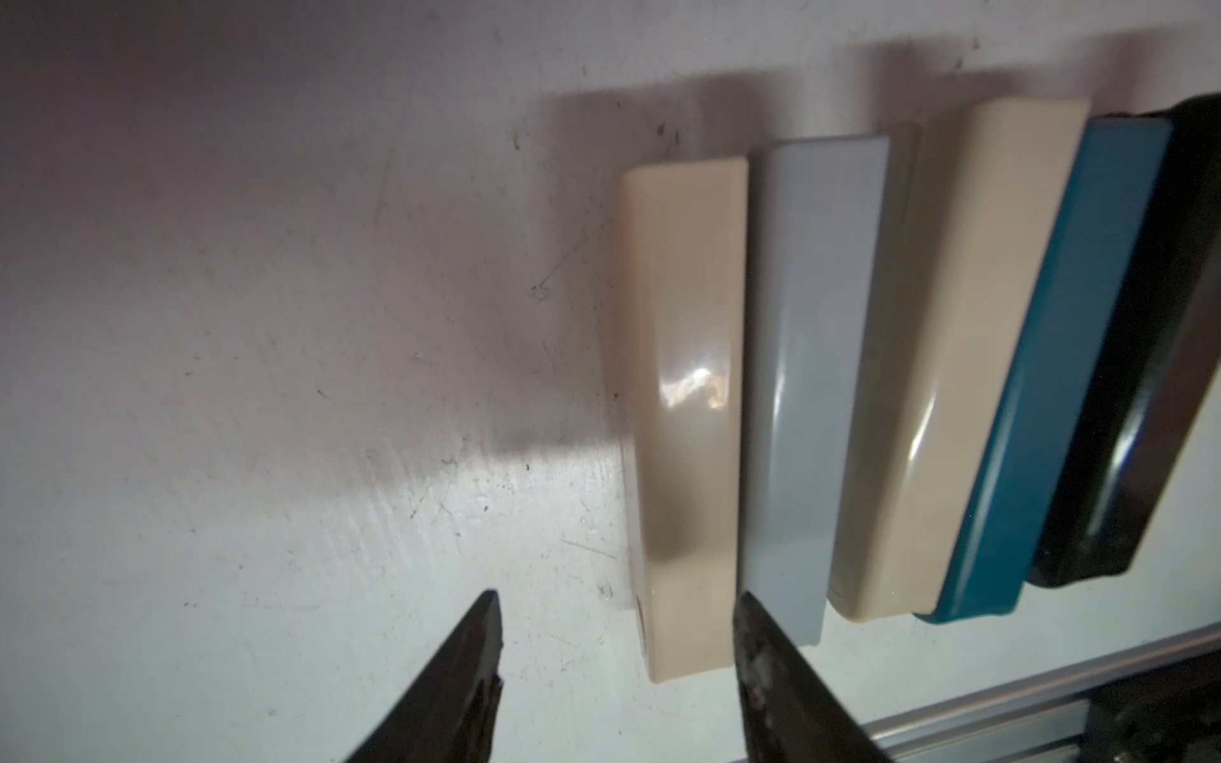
(1) What's your best estimate of how long the slim beige bar-shaped case at <680, 205> is?
A. 0.265 meters
B. 0.130 meters
Solution: B
(2) how far is it the slim beige bar-shaped case at <680, 205> to the grey case at <816, 181>
A. 0.030 meters
B. 0.069 meters
C. 0.045 meters
Solution: A
(3) i need the depth for the slim beige bar-shaped case at <680, 205>
A. 0.084 meters
B. 0.041 meters
C. 0.059 meters
D. 0.028 meters
Solution: A
(4) the slim beige bar-shaped case at <680, 205>, width
Measure in m.
Solution: 0.027 meters
